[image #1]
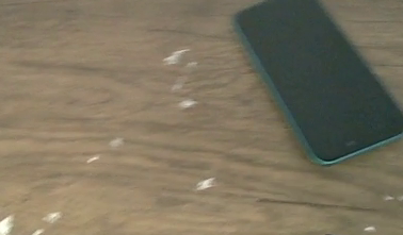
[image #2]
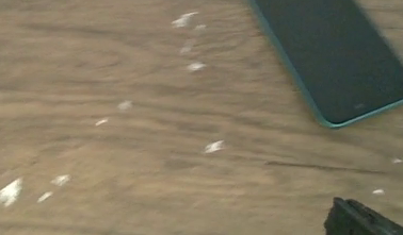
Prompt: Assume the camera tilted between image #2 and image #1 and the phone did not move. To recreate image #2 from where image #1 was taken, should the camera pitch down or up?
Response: down

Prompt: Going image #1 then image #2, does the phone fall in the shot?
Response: no

